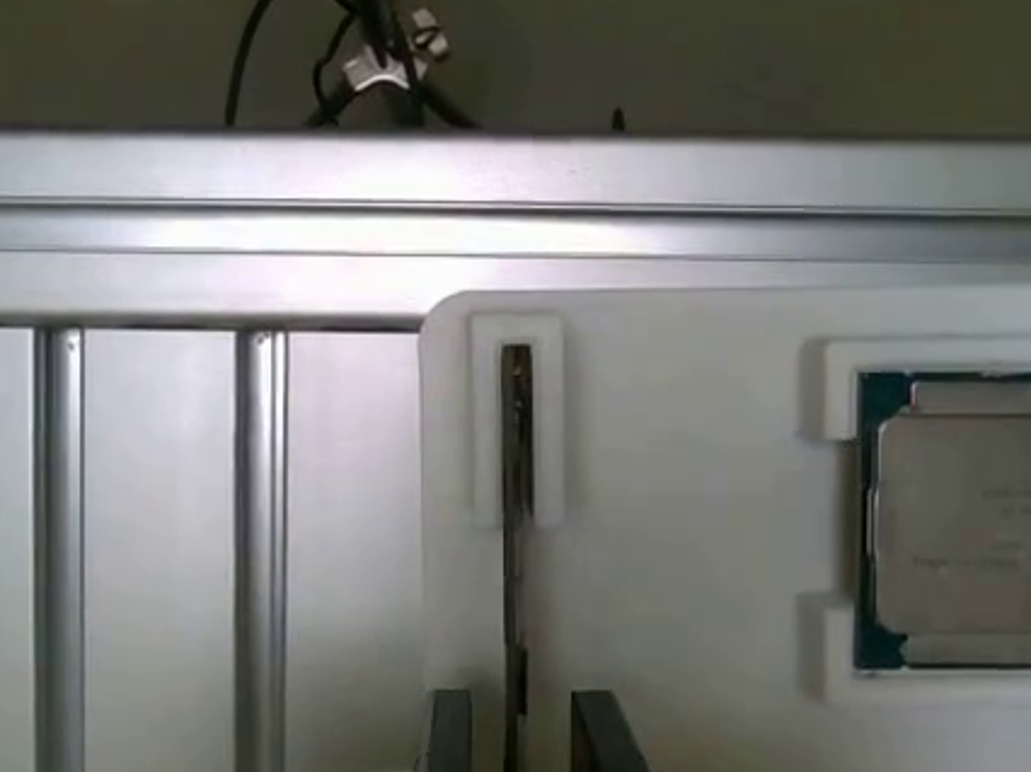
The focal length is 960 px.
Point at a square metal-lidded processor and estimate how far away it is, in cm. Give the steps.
Pixel: (995, 528)
Endpoints: (993, 636), (998, 418)
Size in pixels = √((998 - 993)² + (636 - 418)²) = 218 px
True size ≈ 3.8 cm
Distance from the camera = focal length · true size / size in pixels = 960 · 3.8 / 218 = 16.7 cm
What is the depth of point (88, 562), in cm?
18.5
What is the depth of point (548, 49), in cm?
102.7
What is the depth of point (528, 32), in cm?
102.8
